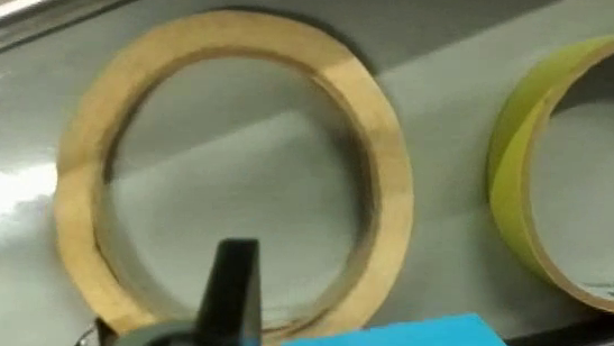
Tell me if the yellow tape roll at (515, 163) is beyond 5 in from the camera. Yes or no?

Yes

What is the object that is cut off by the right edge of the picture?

It appears to be a roll of yellow-green tape.

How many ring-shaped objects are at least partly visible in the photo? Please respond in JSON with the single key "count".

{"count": 2}

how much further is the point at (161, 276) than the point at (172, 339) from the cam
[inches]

The point at (161, 276) sits 5.0 in further back.

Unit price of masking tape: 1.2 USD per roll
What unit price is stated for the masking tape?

1.2 USD per roll

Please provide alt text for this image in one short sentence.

A close view from above of round items on a grey surface, with dark and bright blue parts at the lower edge.

